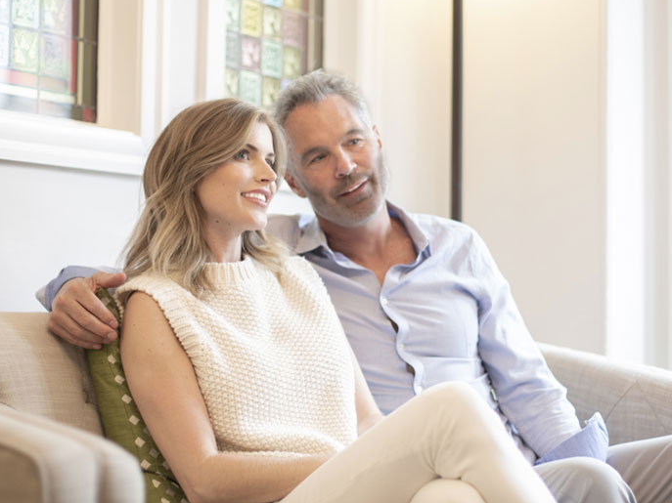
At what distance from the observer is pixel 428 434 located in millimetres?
1541

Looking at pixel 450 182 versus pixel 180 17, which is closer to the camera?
pixel 180 17

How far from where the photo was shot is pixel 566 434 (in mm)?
2141

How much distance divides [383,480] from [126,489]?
487mm

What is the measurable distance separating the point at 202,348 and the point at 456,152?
1588 mm

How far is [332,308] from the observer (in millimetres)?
1986

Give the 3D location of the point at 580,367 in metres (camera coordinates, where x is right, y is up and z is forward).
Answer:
(0.53, -0.25, 2.40)

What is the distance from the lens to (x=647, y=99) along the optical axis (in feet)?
10.6

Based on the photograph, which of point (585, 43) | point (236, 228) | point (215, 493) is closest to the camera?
point (215, 493)

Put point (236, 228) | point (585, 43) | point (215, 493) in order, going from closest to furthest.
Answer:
point (215, 493)
point (236, 228)
point (585, 43)

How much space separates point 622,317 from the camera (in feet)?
10.1

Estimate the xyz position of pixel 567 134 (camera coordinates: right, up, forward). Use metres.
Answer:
(0.65, 0.33, 3.10)

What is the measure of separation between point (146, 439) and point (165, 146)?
511 mm

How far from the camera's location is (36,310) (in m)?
2.23

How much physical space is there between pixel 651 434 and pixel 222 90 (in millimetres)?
1267

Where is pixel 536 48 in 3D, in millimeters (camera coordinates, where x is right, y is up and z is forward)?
(576, 584, 3158)

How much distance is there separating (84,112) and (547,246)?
1.36m

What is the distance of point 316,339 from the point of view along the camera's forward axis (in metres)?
1.88

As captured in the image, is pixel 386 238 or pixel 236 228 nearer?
pixel 236 228

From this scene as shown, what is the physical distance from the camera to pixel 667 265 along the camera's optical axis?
3.19 m

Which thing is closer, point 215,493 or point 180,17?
point 215,493

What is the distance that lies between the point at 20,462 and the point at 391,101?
2.25m

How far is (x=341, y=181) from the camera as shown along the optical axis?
2.24m
